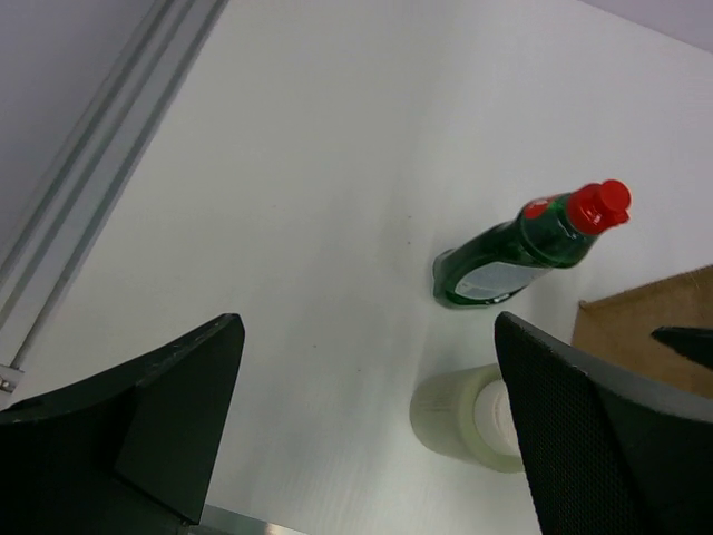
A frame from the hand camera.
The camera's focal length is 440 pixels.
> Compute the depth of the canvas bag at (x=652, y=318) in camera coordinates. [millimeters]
Close to 352 mm.
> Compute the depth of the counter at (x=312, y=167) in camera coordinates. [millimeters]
Close to 447 mm.
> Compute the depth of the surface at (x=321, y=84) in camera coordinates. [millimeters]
Close to 478 mm.
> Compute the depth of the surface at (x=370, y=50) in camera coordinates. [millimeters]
Close to 503 mm.
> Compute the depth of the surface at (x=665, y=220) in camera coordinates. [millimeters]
Close to 500 mm.
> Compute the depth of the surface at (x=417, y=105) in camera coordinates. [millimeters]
Close to 491 mm.
